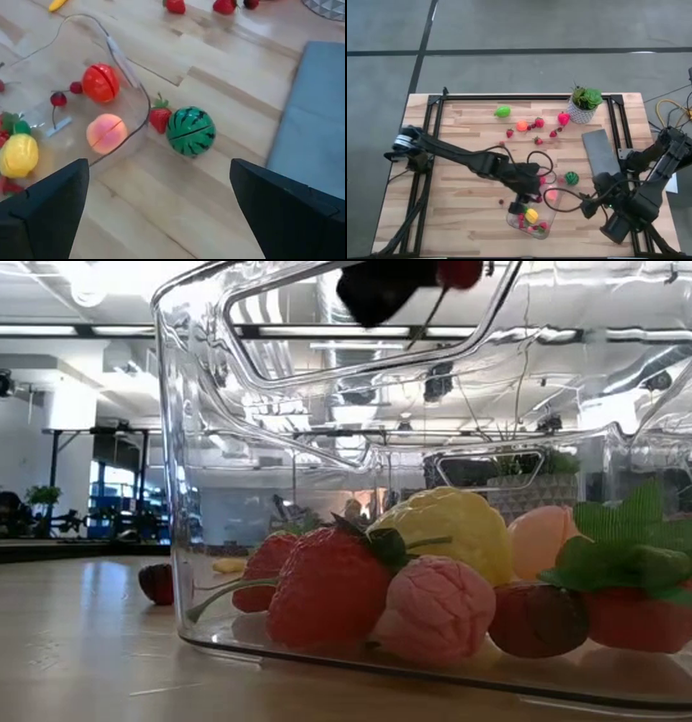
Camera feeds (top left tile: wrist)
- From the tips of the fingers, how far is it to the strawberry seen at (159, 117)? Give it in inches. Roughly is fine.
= 8
